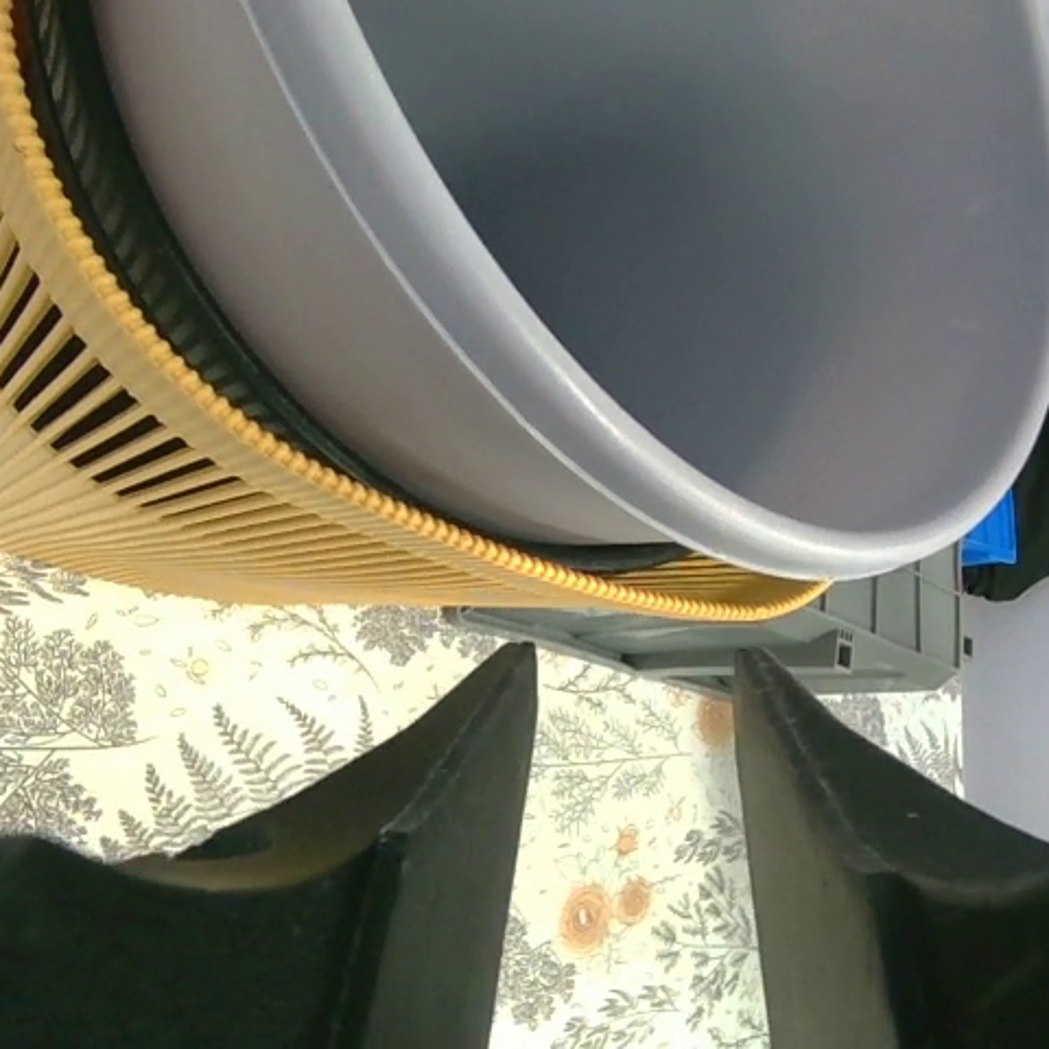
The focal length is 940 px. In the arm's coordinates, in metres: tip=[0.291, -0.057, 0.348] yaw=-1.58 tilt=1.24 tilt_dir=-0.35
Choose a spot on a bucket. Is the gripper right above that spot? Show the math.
Bucket: at (628, 256)
Where the gripper would land: (60, 707)
Offset right in the image: about 0.088 m
Offset up in the image: about 0.143 m
Image right, in the arm's axes = (cos(yaw), sin(yaw)) = (cos(-1.58), sin(-1.58)) = (-0.009, -1.000)
Image up, in the arm's axes = (-sin(yaw), cos(yaw)) = (1.000, -0.009)
Move = offset right * image right + offset up * image up = 0.088 * (-0.009, -1.000) + 0.143 * (1.000, -0.009) = (0.142, -0.089) m
Goal = tip + move = (0.291, -0.057) + (0.142, -0.089) = (0.433, -0.146) m
Length of the move = sqrt(0.142^2 + (-0.089)^2) = 0.168 m
Lined up (within 0.02 m)? 0.168 >= 0.02, so no
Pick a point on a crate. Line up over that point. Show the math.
Crate: at (873, 639)
Where the gripper would land: (60, 707)
Offset right in the image: about 0.359 m
Offset up in the image: about 0.047 m
Image right, in the arm's axes = (cos(yaw), sin(yaw)) = (cos(-1.58), sin(-1.58)) = (-0.009, -1.000)
Image up, in the arm's axes = (-sin(yaw), cos(yaw)) = (1.000, -0.009)
Move = offset right * image right + offset up * image up = 0.359 * (-0.009, -1.000) + 0.047 * (1.000, -0.009) = (0.044, -0.359) m
Goal = tip + move = (0.291, -0.057) + (0.044, -0.359) = (0.335, -0.416) m
Length of the move = sqrt(0.044^2 + (-0.359)^2) = 0.362 m
Lined up before moving (within 0.02 m)? 0.362 >= 0.02, so no
